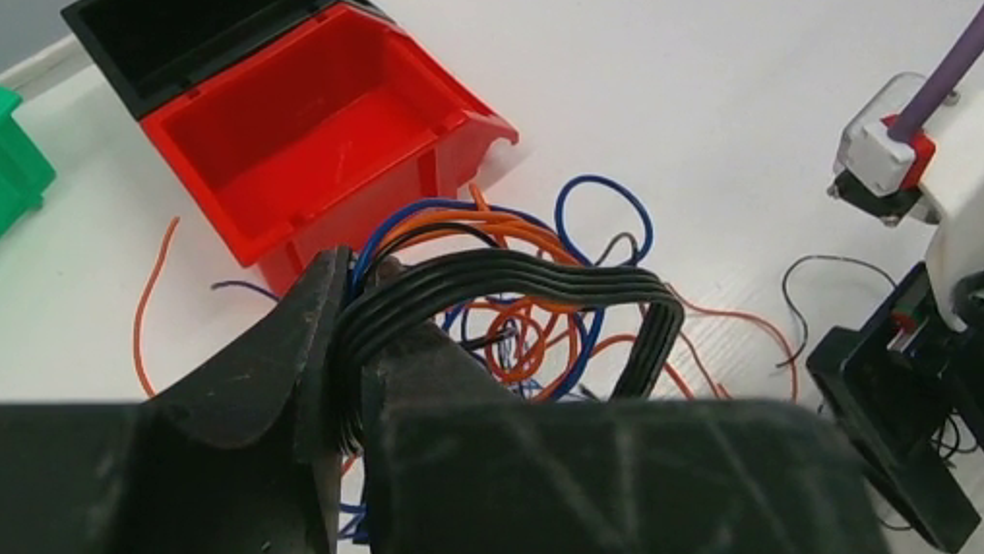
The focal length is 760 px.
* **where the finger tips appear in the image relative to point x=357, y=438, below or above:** above
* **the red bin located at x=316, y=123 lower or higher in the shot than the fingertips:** higher
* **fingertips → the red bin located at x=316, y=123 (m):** 0.359
